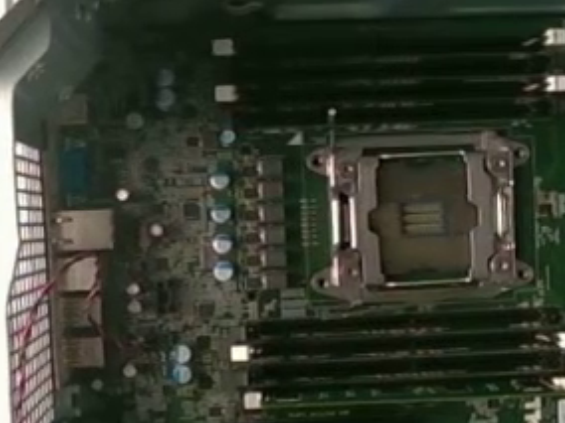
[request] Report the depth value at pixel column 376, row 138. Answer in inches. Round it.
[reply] Its depth is about 14 in.
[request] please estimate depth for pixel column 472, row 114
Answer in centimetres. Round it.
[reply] 36 cm from the camera.
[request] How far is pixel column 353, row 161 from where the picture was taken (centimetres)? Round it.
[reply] I'd estimate 36 cm.
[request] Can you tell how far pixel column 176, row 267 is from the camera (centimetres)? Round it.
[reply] About 36 cm.
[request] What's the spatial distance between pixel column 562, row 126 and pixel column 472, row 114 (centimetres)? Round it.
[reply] Roughly 4 cm in a straight line.
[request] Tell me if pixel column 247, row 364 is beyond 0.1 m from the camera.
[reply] yes
